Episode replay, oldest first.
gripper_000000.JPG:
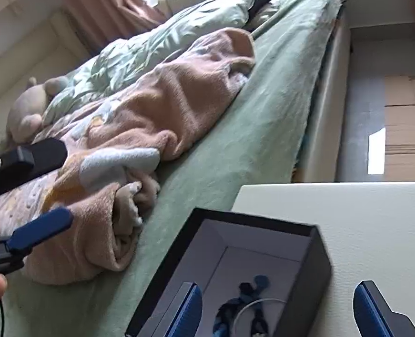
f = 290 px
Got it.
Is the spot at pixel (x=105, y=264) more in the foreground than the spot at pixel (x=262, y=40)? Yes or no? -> yes
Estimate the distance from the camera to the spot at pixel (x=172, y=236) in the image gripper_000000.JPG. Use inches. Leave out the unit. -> 12.4
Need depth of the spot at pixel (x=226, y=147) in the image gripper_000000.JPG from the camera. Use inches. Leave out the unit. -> 15.3
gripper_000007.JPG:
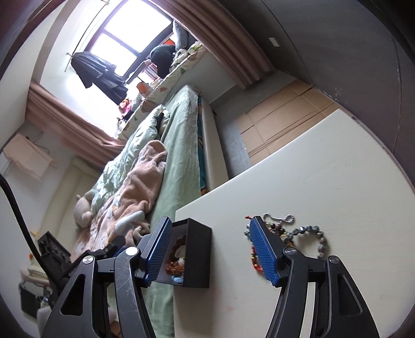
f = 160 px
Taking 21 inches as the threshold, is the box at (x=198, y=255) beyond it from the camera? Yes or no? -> no
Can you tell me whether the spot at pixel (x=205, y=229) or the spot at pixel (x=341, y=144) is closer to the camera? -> spot at pixel (x=341, y=144)
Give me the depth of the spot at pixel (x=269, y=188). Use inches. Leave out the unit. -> 9.9
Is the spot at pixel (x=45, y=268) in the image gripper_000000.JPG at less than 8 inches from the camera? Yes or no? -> no
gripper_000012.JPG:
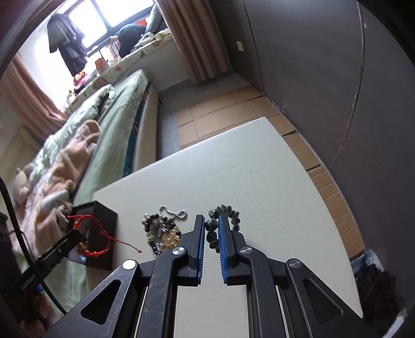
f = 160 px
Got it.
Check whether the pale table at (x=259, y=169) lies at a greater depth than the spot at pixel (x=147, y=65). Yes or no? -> no
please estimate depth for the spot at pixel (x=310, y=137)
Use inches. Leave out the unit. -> 26.3
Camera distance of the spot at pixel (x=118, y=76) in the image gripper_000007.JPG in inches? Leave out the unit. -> 66.8
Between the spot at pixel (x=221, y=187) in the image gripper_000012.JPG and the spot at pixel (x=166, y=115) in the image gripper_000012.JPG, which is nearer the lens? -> spot at pixel (x=221, y=187) in the image gripper_000012.JPG
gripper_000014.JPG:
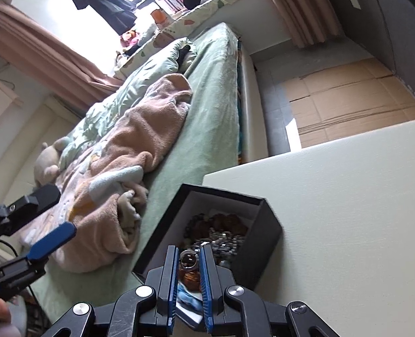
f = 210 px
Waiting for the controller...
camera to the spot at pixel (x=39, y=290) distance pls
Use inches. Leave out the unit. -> 18.5
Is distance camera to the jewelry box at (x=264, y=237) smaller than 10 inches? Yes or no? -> yes
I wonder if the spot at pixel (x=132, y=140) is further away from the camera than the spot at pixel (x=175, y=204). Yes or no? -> yes
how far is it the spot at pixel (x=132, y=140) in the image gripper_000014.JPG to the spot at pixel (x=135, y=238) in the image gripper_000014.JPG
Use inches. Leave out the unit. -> 8.9
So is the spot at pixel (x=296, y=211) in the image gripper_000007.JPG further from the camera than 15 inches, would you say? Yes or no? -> no
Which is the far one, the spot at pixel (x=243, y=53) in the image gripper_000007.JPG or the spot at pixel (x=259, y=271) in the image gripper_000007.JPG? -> spot at pixel (x=243, y=53) in the image gripper_000007.JPG
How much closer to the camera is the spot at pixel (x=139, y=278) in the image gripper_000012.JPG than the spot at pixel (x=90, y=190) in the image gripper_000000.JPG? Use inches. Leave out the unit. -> 11.5
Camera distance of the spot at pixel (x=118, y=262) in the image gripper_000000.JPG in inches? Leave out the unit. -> 12.5
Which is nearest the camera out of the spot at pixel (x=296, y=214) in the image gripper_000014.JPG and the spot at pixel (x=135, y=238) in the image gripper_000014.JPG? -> spot at pixel (x=296, y=214) in the image gripper_000014.JPG
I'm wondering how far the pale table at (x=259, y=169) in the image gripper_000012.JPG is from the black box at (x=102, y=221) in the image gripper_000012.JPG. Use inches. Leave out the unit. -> 10.9
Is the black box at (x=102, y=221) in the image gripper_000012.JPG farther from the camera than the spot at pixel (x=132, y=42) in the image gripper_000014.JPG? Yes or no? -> no
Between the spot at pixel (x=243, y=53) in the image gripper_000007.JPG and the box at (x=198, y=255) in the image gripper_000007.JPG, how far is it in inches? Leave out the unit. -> 61.6
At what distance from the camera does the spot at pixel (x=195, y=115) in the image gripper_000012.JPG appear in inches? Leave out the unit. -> 45.4
